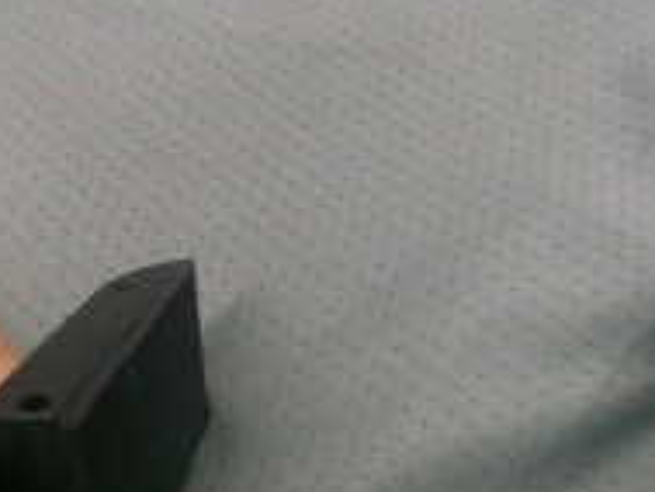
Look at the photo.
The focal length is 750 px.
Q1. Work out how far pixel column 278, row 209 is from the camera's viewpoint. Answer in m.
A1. approximately 0.105 metres

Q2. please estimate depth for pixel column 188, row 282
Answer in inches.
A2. approximately 3.4 inches

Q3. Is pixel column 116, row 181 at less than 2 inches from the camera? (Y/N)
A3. N

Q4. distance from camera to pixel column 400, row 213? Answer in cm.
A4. approximately 10.3 centimetres

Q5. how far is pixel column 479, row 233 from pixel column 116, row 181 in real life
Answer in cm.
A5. approximately 5.2 centimetres

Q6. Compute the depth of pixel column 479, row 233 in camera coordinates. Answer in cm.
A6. approximately 10.1 centimetres

